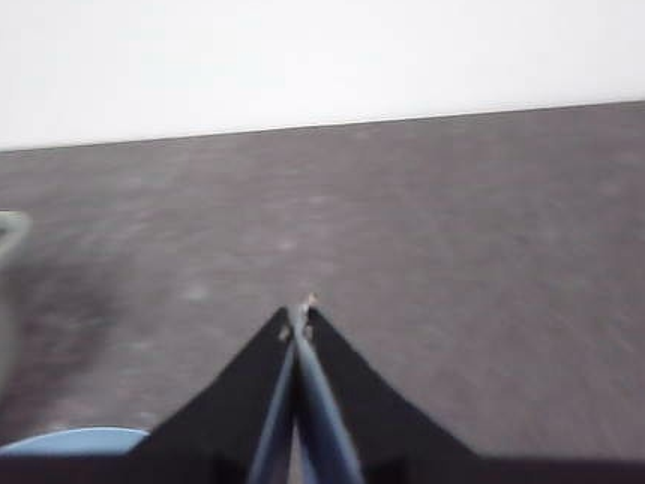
- the point at column 96, row 170 camera depth: 75.9 cm
- distance camera to the point at column 317, row 192: 64.7 cm
- the point at column 249, row 17 z-depth: 75.0 cm
- camera proximity the point at column 440, row 403 vs the point at column 605, row 256: The point at column 440, row 403
- viewer distance to the point at column 392, row 405: 9.4 cm
- the point at column 356, row 259 depth estimate: 53.8 cm
- dist the point at column 356, row 259 to the point at column 392, row 405: 44.5 cm
- true distance the point at column 440, row 403 to the point at column 605, row 256: 19.2 cm
